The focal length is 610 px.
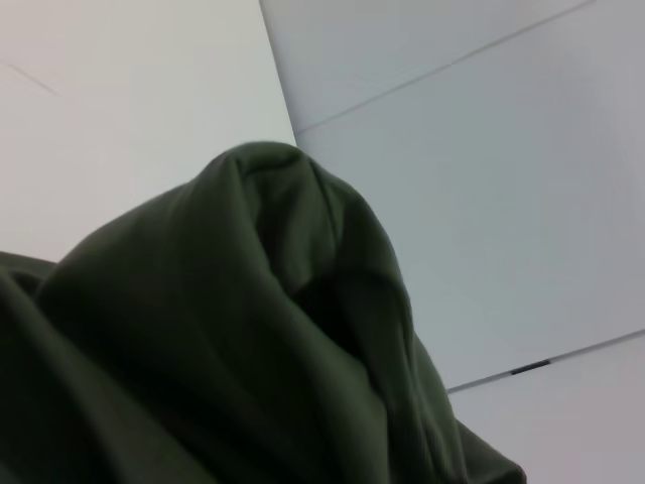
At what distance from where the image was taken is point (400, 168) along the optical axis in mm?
762

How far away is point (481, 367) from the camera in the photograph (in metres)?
0.677

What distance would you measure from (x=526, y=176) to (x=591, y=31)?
18.5 cm

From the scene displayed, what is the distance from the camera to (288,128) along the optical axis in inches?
31.37

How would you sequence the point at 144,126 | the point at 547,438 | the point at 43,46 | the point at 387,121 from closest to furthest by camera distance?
the point at 43,46
the point at 144,126
the point at 547,438
the point at 387,121

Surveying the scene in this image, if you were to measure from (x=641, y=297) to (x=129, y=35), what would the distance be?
21.53 inches

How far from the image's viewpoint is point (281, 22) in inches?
34.37

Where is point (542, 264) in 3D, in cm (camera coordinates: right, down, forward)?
(24.9, 2.0, 67.8)

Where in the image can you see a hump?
(242, 333)

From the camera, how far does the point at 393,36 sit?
80.5 cm

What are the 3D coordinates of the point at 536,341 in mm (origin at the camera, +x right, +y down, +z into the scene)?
(237, 102, 663)

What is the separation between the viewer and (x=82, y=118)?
0.364m

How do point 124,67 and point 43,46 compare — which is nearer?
point 43,46

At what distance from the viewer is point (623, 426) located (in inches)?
24.30

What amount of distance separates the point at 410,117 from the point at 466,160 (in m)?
0.093

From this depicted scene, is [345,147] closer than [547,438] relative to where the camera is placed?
No

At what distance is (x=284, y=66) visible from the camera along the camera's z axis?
0.857 m

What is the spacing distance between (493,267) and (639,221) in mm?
155
